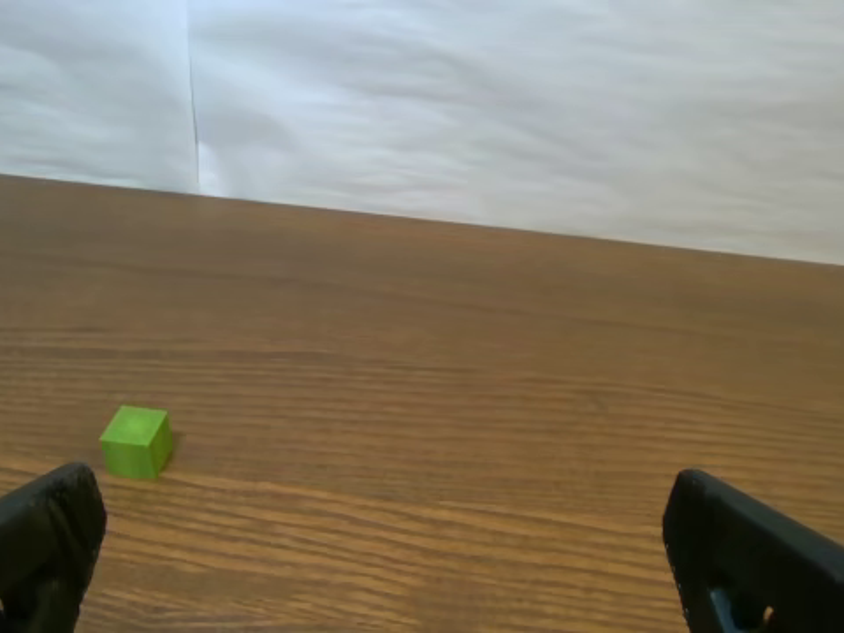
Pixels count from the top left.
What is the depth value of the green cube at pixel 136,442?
about 29.2 cm

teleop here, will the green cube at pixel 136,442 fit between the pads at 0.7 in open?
nope

